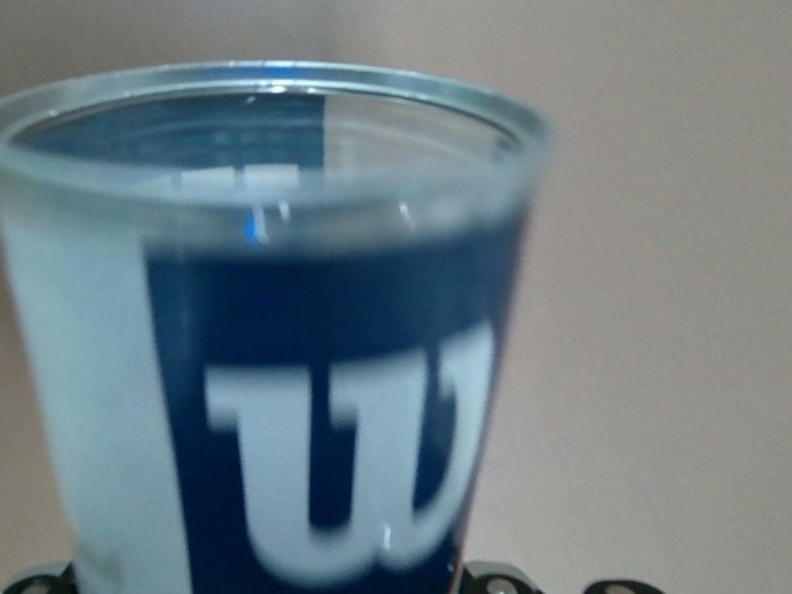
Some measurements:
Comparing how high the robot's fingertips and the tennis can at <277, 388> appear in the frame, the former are lower.
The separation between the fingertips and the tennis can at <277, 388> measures 93 mm.
